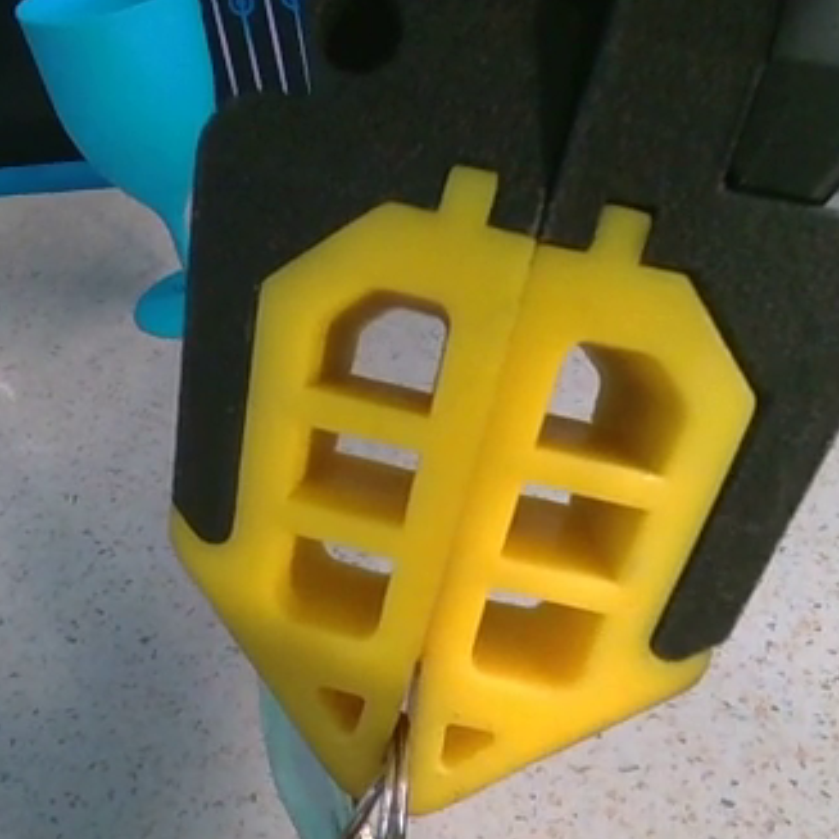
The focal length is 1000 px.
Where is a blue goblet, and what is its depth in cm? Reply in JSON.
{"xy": [111, 34], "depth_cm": 42.3}
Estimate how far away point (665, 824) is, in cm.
29.5
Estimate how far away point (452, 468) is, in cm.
8.2
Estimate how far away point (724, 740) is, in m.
0.311
